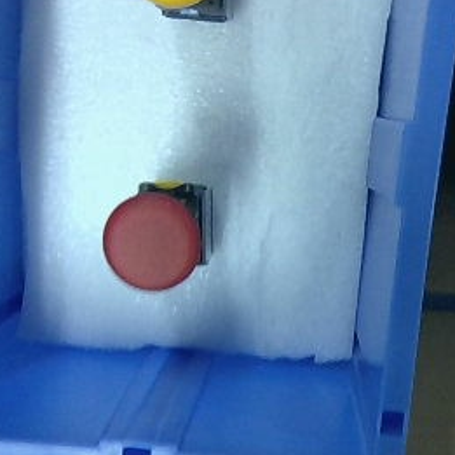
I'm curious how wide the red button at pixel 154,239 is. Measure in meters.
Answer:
0.038 m
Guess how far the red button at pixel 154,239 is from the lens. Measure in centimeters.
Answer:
31.4 cm
